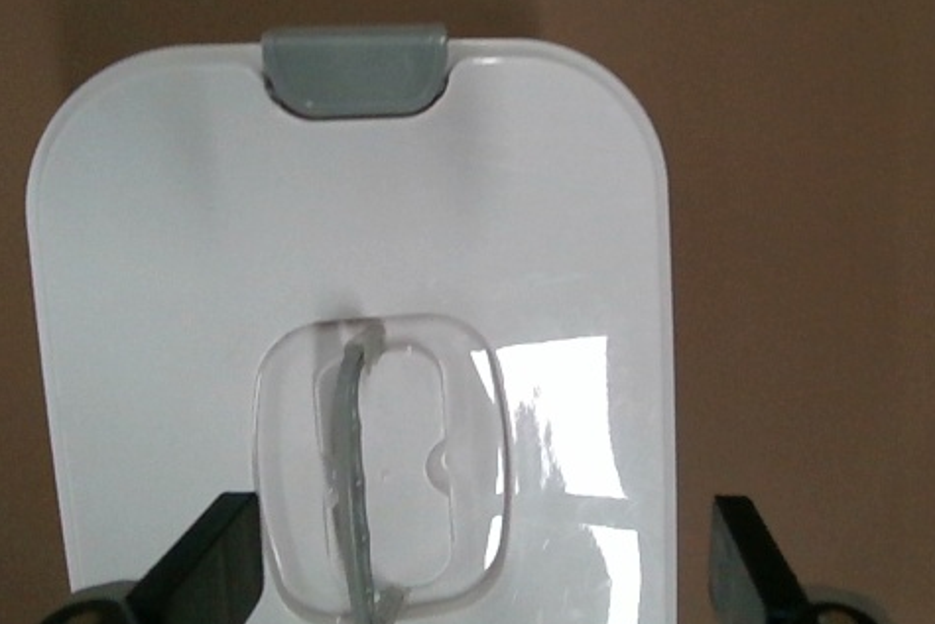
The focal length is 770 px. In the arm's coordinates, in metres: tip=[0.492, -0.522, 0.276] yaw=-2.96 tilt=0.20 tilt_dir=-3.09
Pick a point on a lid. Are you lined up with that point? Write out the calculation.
Lid: pixel (394, 323)
Spot straight below the gripper: (440, 371)
Offset right in the picture ≈ -0.017 m
Offset up in the picture ≈ 0.019 m
Picture right, in the arm's axes = (cos(yaw), sin(yaw)) = (cos(-2.96), sin(-2.96)) = (-0.984, -0.181)
Picture up, in the arm's axes = (-sin(yaw), cos(yaw)) = (0.181, -0.984)
Move = offset right · picture right + offset up · picture up = -0.017 · (-0.984, -0.181) + 0.019 · (0.181, -0.984) = (0.020, -0.016) m
New position = tip + move = (0.492, -0.522) + (0.020, -0.016) = (0.512, -0.538) m
Distance to move = √(0.020² + (-0.016)²) = 0.026 m
Lined up (within 0.02 m)? 0.026 ≥ 0.02, so no
